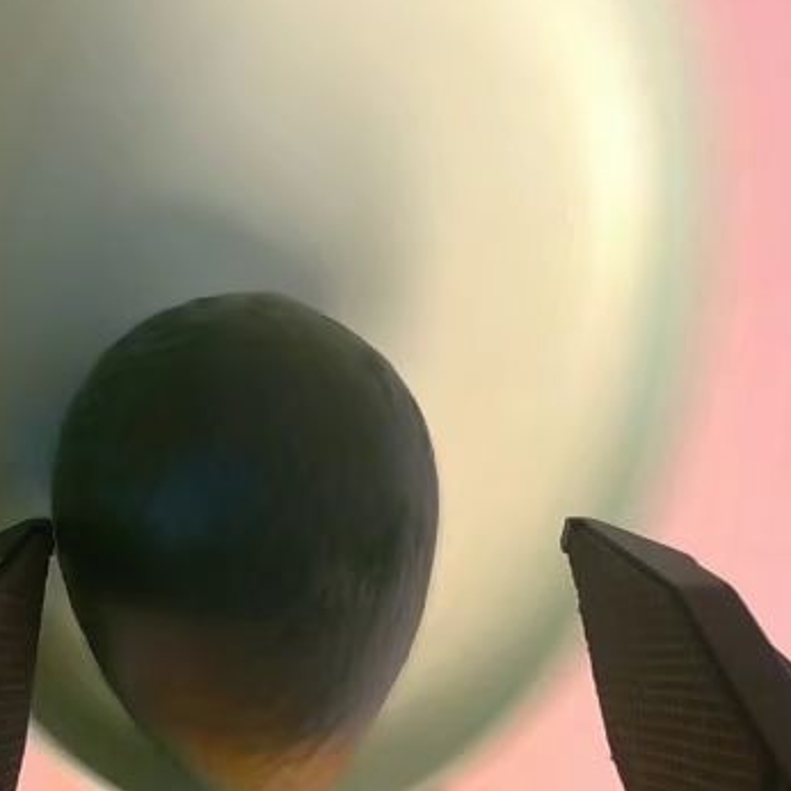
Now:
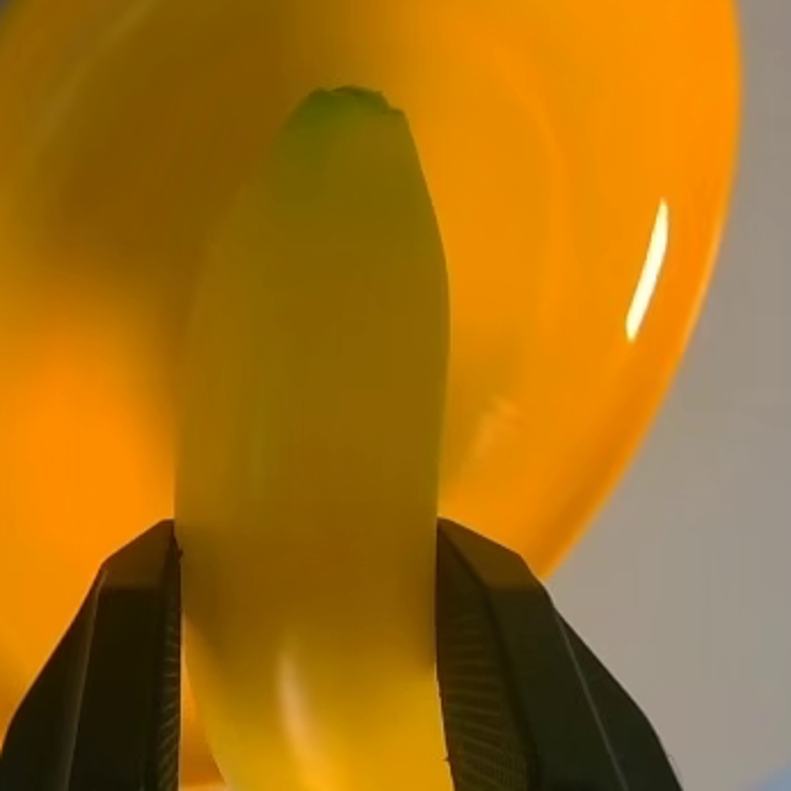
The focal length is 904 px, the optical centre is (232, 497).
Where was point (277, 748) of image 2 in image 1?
out of view
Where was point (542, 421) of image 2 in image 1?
out of view
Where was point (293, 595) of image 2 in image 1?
out of view
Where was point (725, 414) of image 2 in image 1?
out of view
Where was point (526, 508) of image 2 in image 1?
out of view
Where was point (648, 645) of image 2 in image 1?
out of view
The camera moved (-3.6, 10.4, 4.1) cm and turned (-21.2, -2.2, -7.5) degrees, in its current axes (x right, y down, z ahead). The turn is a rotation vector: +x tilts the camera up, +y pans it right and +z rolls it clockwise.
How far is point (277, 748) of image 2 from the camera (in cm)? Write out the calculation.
Match in image 1: out of view, so can't triangulate
Depth ≈ 11.8 cm
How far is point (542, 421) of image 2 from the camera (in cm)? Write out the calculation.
Match in image 1: out of view, so can't triangulate
Depth ≈ 21.2 cm
